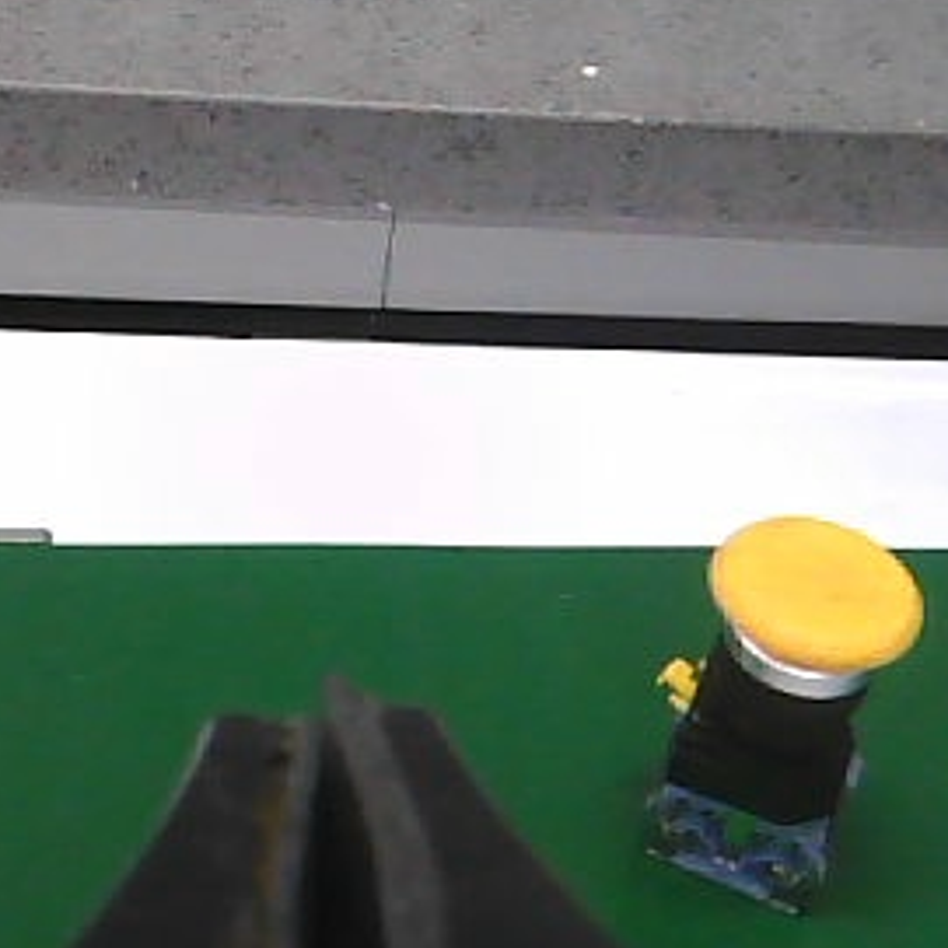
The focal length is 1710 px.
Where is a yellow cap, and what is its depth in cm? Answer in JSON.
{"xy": [816, 592], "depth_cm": 31.8}
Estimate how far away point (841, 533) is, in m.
0.333
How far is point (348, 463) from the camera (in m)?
0.561
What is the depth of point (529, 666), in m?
0.398
